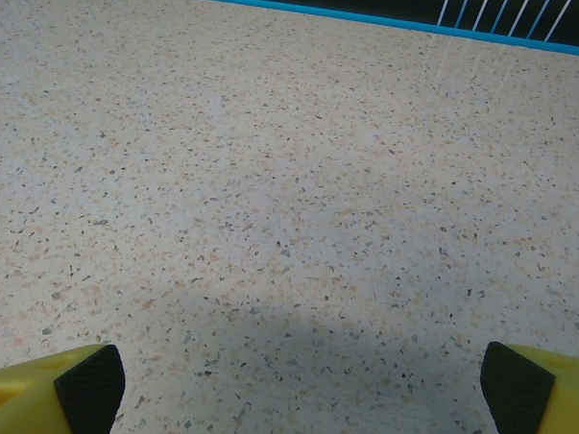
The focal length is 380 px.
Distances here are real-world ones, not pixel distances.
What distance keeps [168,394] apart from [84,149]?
165 mm

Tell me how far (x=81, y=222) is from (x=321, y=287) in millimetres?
133

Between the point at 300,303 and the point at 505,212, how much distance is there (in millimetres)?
139

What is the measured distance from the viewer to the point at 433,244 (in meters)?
0.20

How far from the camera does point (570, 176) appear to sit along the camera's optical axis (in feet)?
0.80

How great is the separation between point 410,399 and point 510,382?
0.08m

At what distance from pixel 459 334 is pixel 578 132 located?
20.6cm

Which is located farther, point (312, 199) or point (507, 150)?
point (507, 150)

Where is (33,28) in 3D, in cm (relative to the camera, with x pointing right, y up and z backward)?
(-22.1, 16.3, -32.9)

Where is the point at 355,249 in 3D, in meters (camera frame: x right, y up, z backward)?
(0.035, -0.017, -0.200)

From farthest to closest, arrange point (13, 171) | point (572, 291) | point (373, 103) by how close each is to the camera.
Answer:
point (373, 103)
point (13, 171)
point (572, 291)

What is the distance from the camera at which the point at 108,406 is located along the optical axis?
0.288 feet

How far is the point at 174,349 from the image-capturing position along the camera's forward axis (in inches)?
6.41

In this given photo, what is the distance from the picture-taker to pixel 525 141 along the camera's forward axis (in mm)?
264

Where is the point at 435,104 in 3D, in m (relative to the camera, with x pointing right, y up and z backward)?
(0.112, 0.087, -0.287)

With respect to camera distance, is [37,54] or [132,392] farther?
[37,54]

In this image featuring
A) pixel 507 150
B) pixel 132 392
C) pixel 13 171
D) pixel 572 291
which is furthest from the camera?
pixel 507 150

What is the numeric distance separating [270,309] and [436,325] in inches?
3.11

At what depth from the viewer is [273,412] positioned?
0.488 feet

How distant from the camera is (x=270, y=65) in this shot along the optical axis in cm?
30.9

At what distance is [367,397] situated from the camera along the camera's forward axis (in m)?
0.15

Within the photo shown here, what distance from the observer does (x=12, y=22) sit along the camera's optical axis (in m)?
0.33

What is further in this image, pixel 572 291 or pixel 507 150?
pixel 507 150
